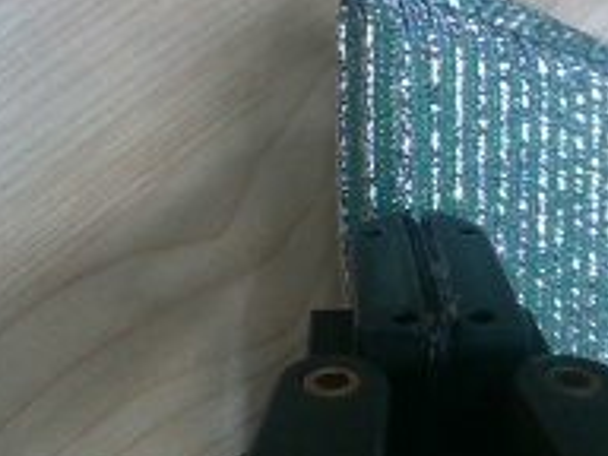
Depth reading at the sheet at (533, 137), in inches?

That's 5.8 inches.

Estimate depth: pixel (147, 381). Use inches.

About 5.5 inches.

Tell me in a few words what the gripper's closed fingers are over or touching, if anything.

a shiny green and silver cloth

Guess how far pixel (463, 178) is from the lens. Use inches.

It's about 5.5 inches away.

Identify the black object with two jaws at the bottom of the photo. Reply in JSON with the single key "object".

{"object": "robot gripper"}

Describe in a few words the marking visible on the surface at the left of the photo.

wavy wood grain lines

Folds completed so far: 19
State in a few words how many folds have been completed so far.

19 folds

